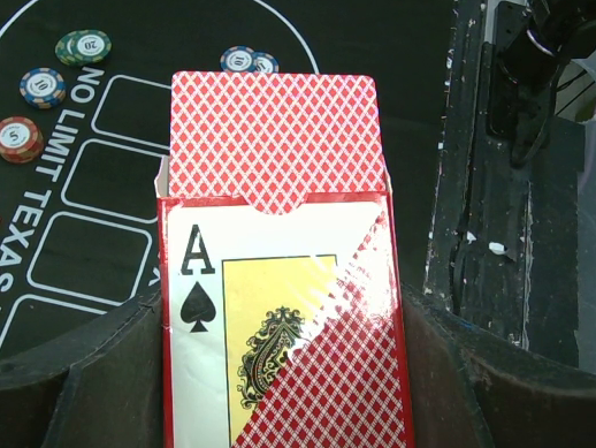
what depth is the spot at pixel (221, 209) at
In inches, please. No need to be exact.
I'd estimate 5 inches.
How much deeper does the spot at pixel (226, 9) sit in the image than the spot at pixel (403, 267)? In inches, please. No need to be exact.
3 inches behind.
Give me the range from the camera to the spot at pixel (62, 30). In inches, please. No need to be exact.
About 19 inches from the camera.
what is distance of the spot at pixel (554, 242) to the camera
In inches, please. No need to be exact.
The camera is 18 inches from the spot at pixel (554, 242).
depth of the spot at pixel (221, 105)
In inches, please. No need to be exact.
That's 5 inches.
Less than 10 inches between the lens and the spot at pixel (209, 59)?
no
